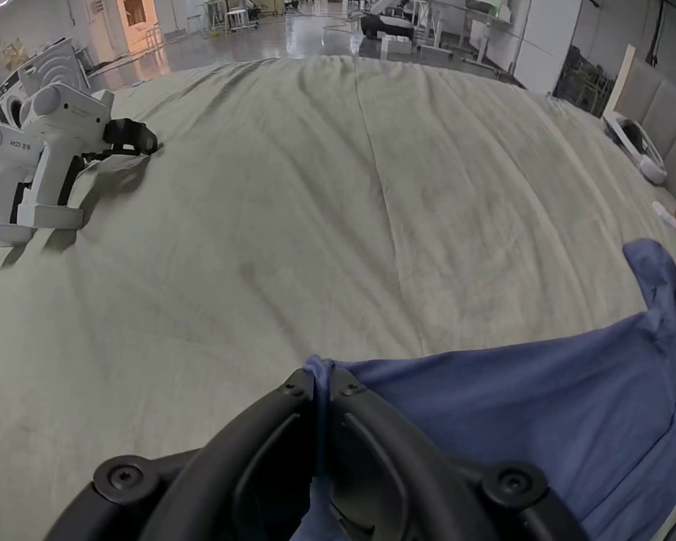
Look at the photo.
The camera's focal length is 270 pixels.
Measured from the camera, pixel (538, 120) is 45.2 cm away.
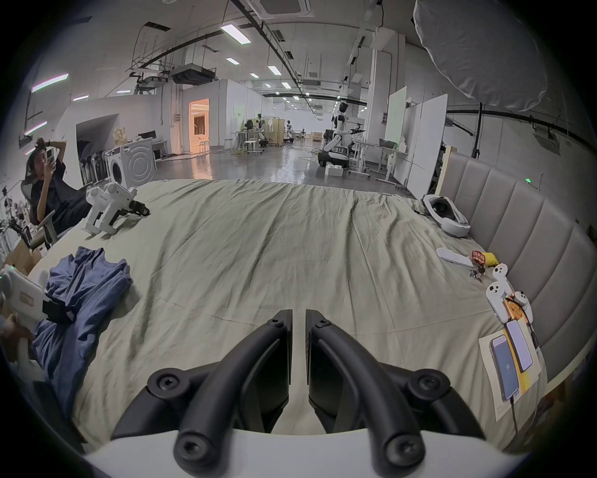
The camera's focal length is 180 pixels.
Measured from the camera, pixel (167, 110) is 415.8 cm away.
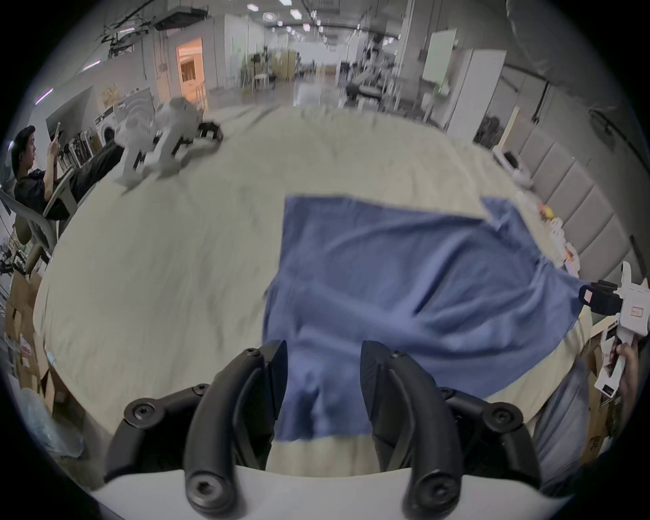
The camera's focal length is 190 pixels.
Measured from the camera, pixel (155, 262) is 21.7 cm away.
